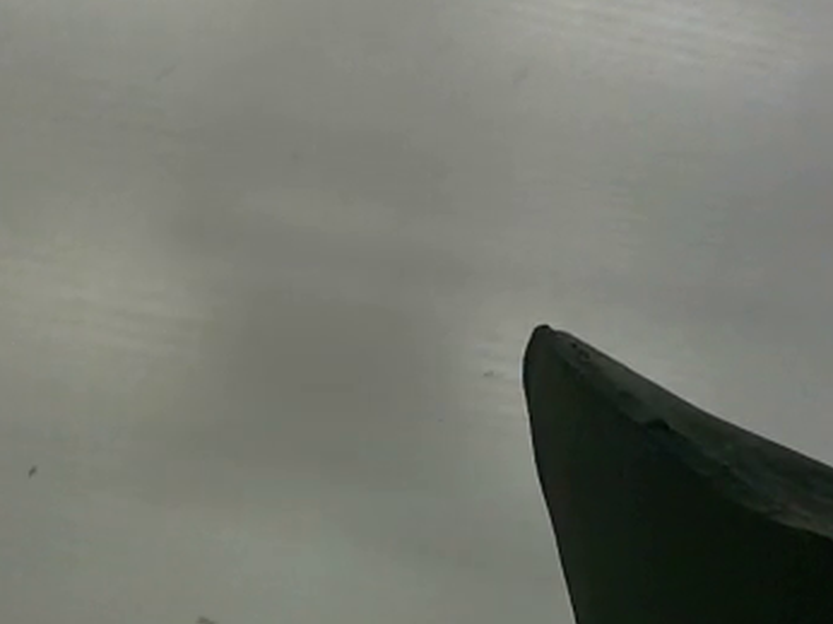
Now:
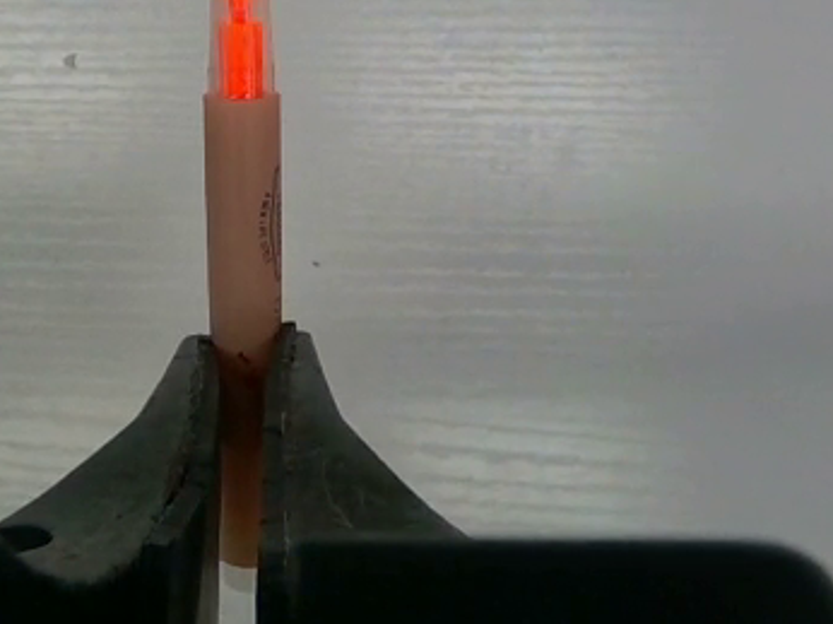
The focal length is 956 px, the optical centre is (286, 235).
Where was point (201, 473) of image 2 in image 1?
on the gripper
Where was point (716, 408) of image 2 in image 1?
hidden
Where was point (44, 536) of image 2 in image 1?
on the gripper
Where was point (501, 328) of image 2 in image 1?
hidden
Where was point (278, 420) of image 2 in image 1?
on the gripper
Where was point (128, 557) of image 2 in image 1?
on the gripper
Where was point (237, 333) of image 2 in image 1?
moved
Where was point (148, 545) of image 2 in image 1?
on the gripper
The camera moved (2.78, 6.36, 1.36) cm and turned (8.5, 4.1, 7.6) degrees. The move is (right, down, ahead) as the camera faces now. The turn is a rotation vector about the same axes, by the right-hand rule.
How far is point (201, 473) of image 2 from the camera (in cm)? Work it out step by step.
Same point in image 1: it moves with the camera, so can't triangulate
Depth ≈ 9.2 cm
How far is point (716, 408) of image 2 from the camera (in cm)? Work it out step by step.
Same point in image 1: hidden, so can't triangulate
Depth ≈ 23.7 cm
